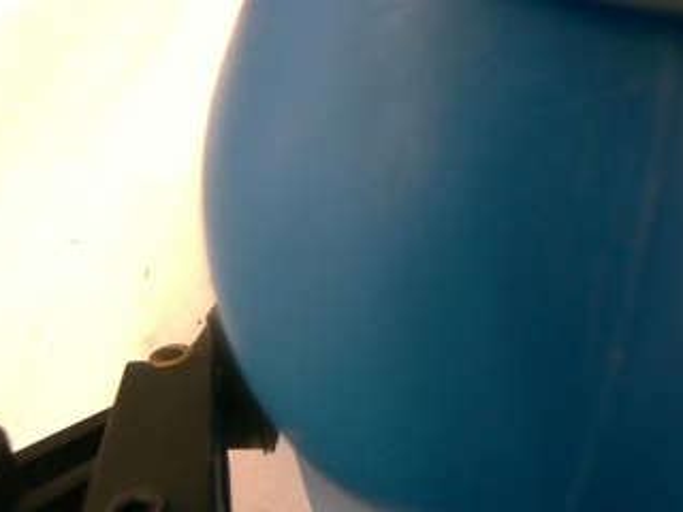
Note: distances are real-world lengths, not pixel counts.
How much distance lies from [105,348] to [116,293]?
2.5 centimetres

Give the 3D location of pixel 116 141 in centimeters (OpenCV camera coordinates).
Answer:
(-11.9, -6.0, 25.2)

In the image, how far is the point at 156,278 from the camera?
0.688 ft

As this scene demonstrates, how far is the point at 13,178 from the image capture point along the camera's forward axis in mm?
237

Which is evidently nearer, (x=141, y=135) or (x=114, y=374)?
(x=114, y=374)

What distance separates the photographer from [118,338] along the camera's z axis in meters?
0.20

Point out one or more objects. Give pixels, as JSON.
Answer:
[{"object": "bottle", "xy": [515, 257]}]

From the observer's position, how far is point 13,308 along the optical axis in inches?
7.92

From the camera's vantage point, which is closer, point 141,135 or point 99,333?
point 99,333

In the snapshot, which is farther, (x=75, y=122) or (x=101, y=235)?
(x=75, y=122)

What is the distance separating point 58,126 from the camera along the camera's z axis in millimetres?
256

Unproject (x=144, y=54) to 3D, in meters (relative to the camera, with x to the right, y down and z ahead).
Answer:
(-0.120, -0.124, 0.290)

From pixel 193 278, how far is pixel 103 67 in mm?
161

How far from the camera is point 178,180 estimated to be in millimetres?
239

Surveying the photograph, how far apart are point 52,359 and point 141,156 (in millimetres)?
109

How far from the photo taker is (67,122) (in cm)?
25.8

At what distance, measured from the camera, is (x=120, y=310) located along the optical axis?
0.20m

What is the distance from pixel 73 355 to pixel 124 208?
74mm
